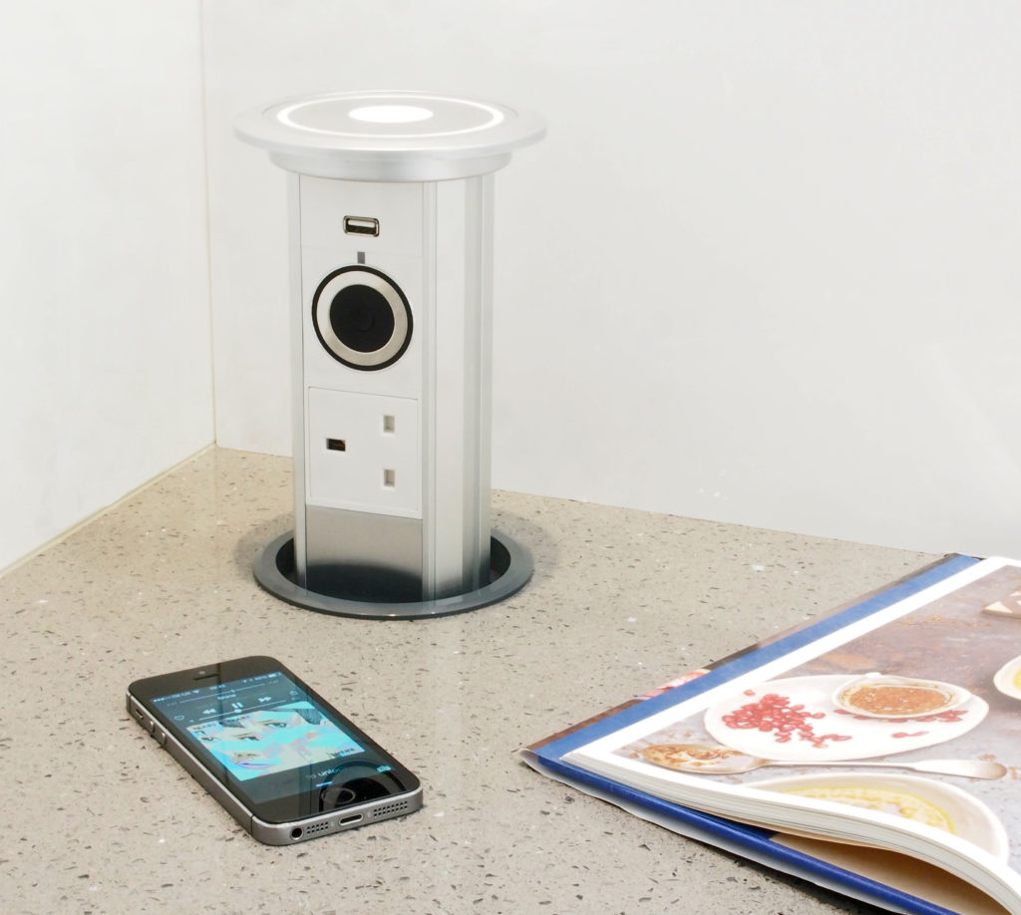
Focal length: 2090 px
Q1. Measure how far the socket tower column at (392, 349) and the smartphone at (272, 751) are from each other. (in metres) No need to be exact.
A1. 0.17 metres.

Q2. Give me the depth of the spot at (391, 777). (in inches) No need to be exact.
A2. 28 inches.

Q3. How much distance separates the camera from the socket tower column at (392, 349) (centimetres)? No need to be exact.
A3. 81 centimetres.

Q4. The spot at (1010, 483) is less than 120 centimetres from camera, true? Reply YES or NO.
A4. YES.

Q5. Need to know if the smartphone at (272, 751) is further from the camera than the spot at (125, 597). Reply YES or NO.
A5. NO.

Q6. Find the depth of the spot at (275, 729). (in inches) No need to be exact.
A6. 28 inches.

